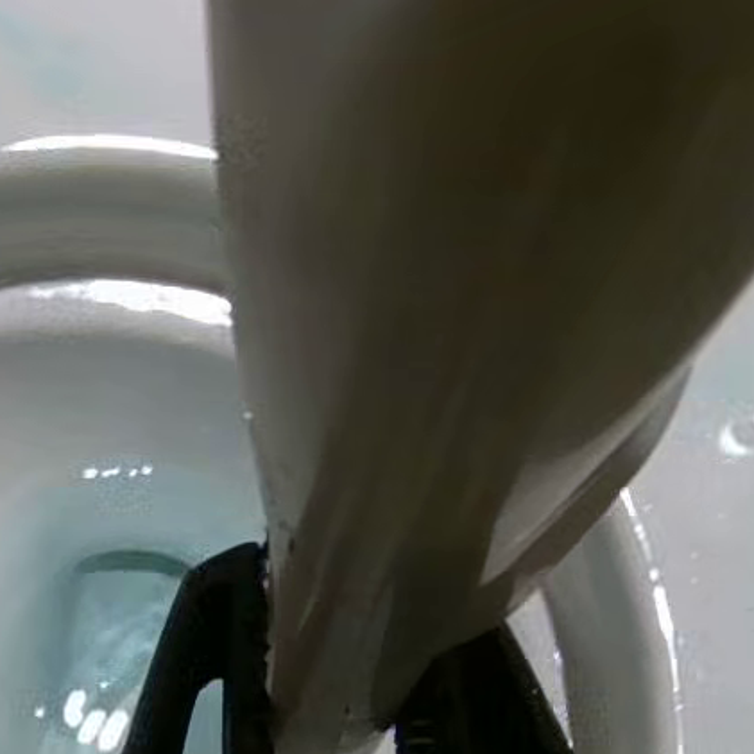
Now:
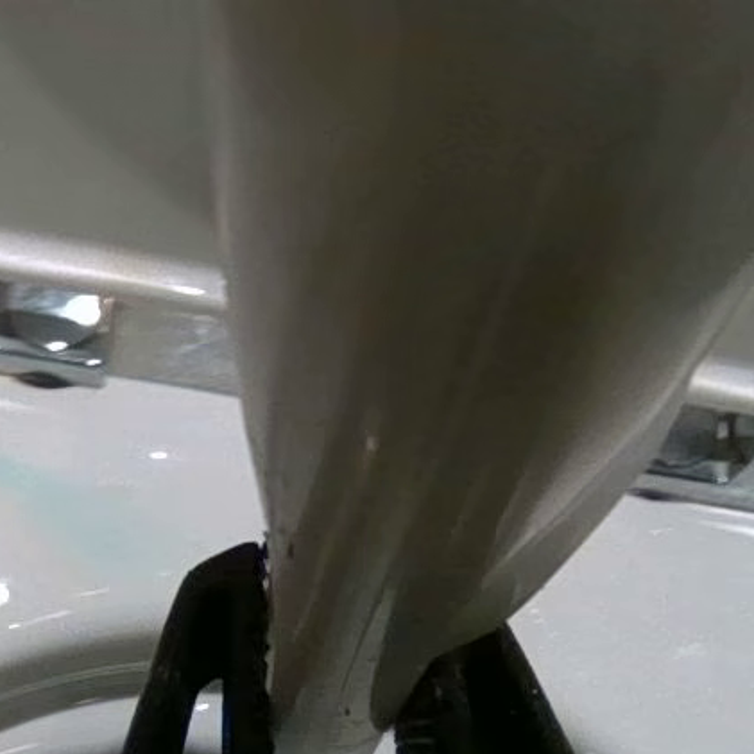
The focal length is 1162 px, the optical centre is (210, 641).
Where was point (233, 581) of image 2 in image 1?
on the gripper
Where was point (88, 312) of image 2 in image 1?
out of view
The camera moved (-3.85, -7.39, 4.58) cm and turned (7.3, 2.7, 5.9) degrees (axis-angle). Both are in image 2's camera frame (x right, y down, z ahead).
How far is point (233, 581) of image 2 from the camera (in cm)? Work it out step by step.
Match in image 1: it moves with the camera, so can't triangulate
Depth ~ 11.5 cm
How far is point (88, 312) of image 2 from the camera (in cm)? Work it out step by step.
Match in image 1: out of view, so can't triangulate
Depth ~ 23.6 cm
